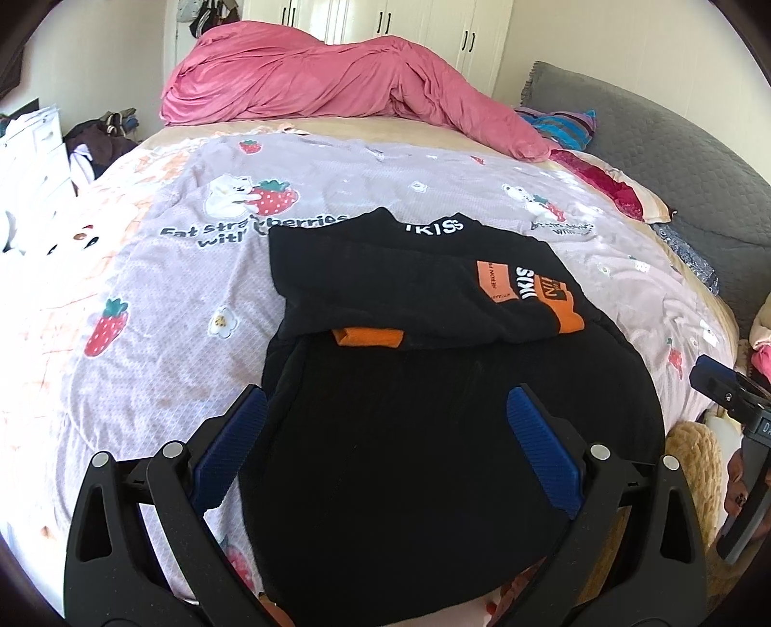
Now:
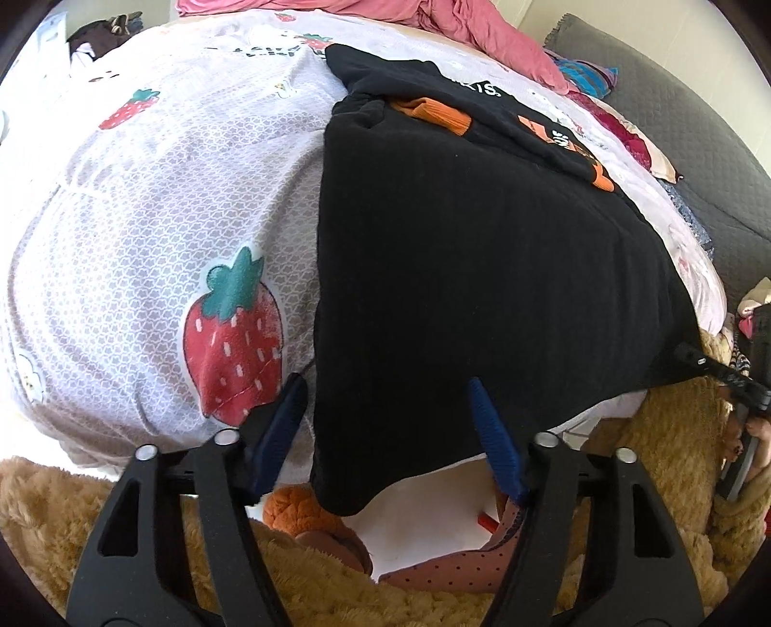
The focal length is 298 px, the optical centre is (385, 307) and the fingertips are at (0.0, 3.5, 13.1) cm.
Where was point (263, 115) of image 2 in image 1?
[206, 384]
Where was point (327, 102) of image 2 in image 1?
[264, 336]
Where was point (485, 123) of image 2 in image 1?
[418, 333]
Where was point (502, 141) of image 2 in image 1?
[442, 343]
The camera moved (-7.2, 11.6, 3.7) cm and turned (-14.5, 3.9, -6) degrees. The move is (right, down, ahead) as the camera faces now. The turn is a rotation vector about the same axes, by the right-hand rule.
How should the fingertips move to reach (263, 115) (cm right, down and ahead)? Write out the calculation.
In image 1: (206, 384)
Lens distortion: too large to triangulate
Estimated depth ≈ 14.1 cm
Right of the camera ≈ -7.3 cm
Down from the camera ≈ -11.5 cm
Offset = (right, down, depth) - fingertips = (-7.3, -11.5, 14.1) - (0.0, 3.5, 13.1) = (-7.3, -15.0, 1.0) cm
Is that point where the fingertips would close? no
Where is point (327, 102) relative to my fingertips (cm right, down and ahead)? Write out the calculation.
In image 1: (264, 336)
Lens distortion: too large to triangulate
Estimated depth ≈ 19.0 cm
Right of the camera ≈ -4.5 cm
Down from the camera ≈ -16.0 cm
Offset = (right, down, depth) - fingertips = (-4.5, -16.0, 19.0) - (0.0, 3.5, 13.1) = (-4.5, -19.5, 5.9) cm
Is that point where the fingertips would close? no
